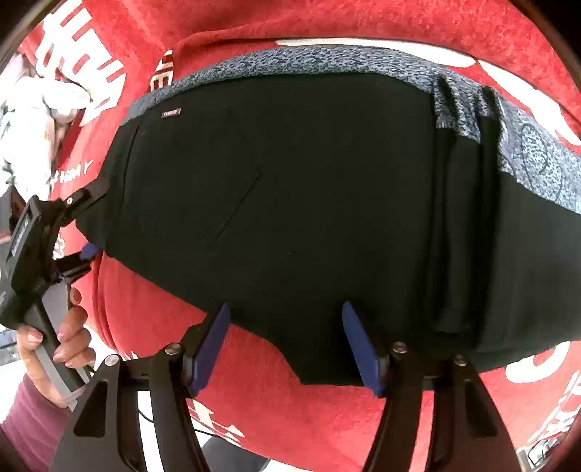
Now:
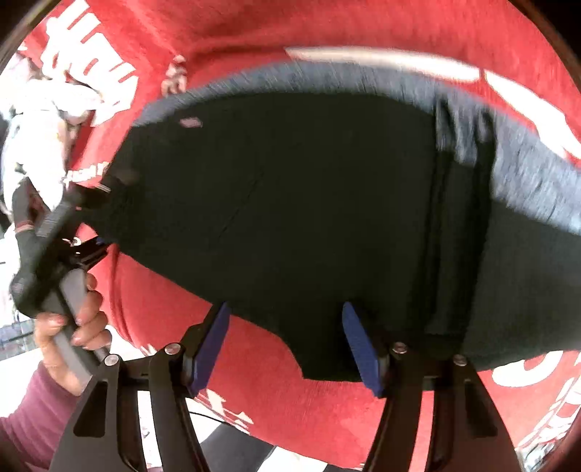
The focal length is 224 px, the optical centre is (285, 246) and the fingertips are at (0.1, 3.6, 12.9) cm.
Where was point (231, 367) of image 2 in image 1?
[219, 378]
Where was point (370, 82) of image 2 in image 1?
[363, 63]
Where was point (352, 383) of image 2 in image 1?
[350, 388]
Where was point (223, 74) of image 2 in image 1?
[210, 66]
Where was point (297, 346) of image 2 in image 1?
[295, 347]
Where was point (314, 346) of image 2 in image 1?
[310, 349]
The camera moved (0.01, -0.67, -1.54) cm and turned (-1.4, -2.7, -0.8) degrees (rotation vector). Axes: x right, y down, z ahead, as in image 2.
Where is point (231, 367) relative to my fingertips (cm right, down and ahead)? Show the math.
Match in image 1: (219, 378)
Lens distortion: too large to triangulate
Estimated depth ≈ 17.6 cm
Right of the camera ≈ -4.9 cm
Down from the camera ≈ 10.9 cm
Offset = (right, down, depth) - fingertips = (-4.9, 10.9, 17.6) - (0.1, 3.6, 12.9) = (-5.0, 7.3, 4.7) cm
Is that point where the fingertips would close? no
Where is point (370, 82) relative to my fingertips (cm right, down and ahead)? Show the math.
Match in image 1: (363, 63)
Lens distortion: too large to triangulate
Estimated depth ≈ 11.1 cm
Right of the camera ≈ 5.7 cm
Down from the camera ≈ -10.9 cm
Offset = (right, down, depth) - fingertips = (5.7, -10.9, 11.1) - (0.1, 3.6, 12.9) = (5.6, -14.5, -1.8) cm
Is that point where the fingertips would close? no
